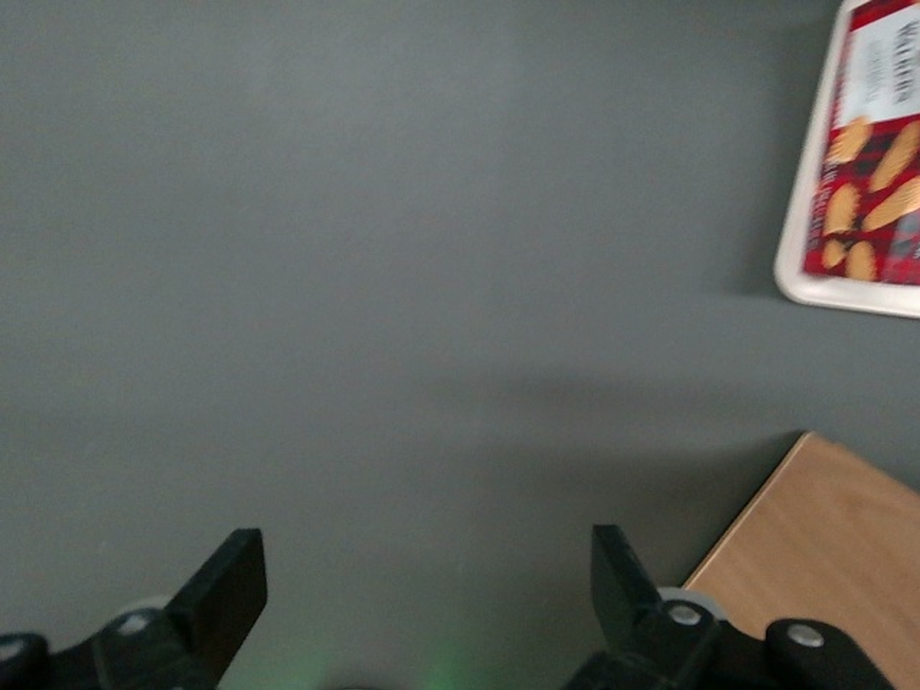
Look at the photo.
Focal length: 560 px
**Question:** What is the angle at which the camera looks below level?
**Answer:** about 77 degrees

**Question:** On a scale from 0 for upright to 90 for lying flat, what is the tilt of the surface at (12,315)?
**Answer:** about 90 degrees

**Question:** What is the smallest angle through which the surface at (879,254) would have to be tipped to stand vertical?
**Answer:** about 23 degrees

